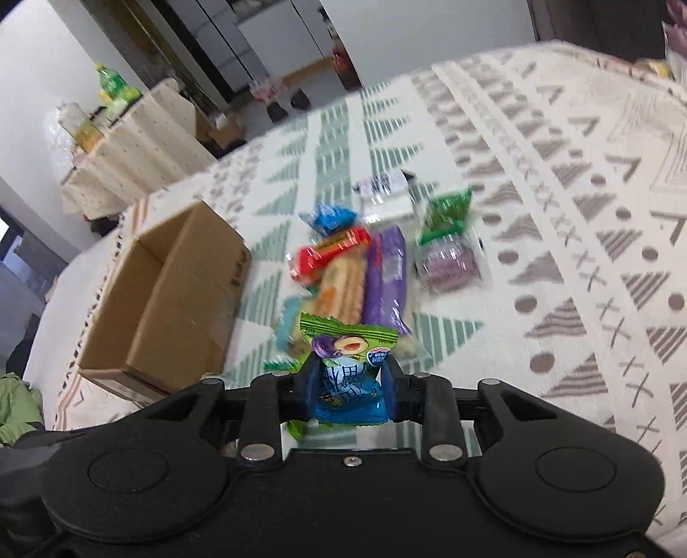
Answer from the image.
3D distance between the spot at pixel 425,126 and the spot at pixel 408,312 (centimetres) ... 27.3
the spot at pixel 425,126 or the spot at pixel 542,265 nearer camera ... spot at pixel 542,265
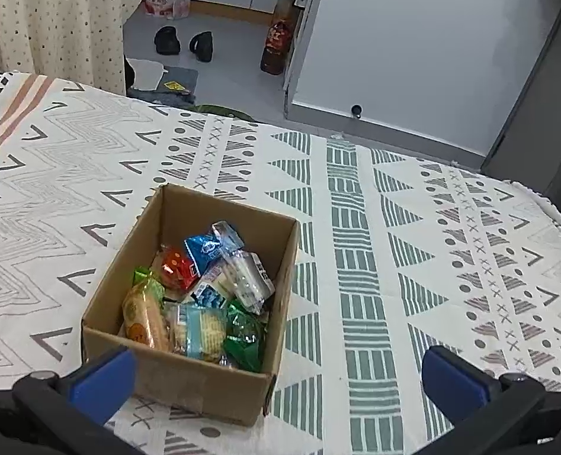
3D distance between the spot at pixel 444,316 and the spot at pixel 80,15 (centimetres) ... 89.5
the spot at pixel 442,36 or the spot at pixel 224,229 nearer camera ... spot at pixel 224,229
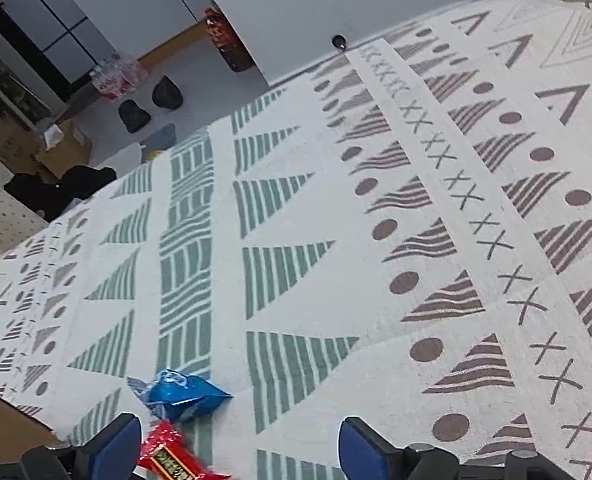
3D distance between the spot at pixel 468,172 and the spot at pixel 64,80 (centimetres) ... 338.2
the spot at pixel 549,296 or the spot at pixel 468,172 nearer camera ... spot at pixel 549,296
